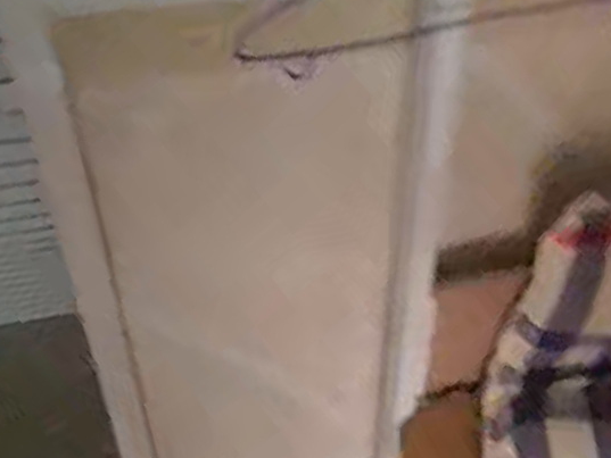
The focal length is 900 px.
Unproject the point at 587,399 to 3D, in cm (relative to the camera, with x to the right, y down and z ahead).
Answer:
(40.7, 24.6, 127.7)

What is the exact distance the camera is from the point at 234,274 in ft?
4.677

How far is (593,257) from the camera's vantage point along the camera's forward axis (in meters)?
1.186

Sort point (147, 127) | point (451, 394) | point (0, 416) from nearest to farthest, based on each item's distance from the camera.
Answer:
point (147, 127) → point (451, 394) → point (0, 416)

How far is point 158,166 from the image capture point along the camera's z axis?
122.2 centimetres

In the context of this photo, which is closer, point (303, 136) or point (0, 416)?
point (303, 136)

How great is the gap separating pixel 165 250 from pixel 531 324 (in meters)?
0.545

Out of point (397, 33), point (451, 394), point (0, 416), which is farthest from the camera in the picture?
point (0, 416)

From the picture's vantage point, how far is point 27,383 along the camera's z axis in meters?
1.515

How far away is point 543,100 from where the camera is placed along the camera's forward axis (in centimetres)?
100.1

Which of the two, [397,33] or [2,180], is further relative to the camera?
[2,180]

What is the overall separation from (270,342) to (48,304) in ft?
1.262

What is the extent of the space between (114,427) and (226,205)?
0.554 metres

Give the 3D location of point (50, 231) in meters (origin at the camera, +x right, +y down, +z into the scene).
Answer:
(-0.350, 0.004, 1.263)

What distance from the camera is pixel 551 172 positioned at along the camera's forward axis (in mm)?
1086

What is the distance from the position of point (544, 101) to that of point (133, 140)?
509 millimetres

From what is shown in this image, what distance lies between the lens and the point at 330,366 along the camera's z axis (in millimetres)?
1640

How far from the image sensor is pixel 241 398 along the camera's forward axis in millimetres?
1648

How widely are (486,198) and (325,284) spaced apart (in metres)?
0.450

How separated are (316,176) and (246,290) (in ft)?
0.867

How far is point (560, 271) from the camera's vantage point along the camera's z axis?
1.187 metres

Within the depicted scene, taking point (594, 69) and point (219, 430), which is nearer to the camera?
point (594, 69)

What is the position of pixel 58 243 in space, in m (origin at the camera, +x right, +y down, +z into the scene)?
(-0.348, 0.021, 1.293)
